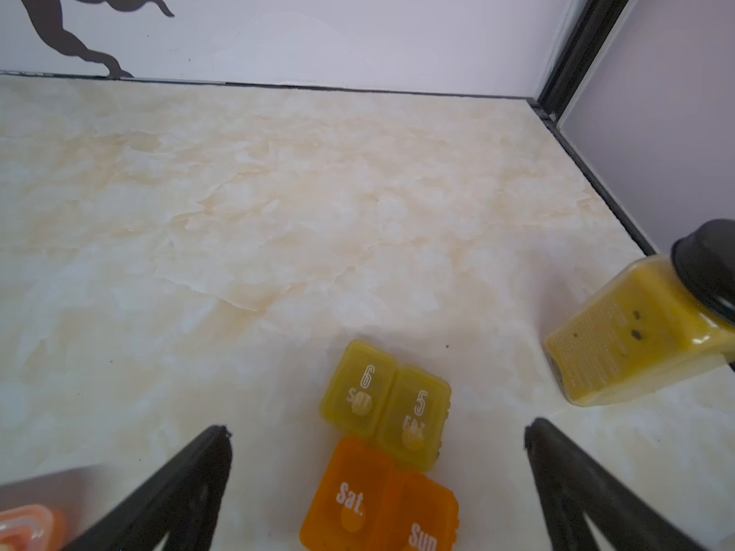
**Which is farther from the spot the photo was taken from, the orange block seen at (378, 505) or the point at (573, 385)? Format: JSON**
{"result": "point at (573, 385)"}

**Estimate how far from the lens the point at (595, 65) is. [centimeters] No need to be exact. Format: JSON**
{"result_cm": 39}

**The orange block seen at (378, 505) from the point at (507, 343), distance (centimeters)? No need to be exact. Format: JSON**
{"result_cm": 13}

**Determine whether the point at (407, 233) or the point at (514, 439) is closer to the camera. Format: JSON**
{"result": "point at (514, 439)"}

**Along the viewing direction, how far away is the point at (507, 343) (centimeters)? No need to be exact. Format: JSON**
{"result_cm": 21}

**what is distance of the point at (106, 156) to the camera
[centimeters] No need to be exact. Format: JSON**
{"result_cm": 28}

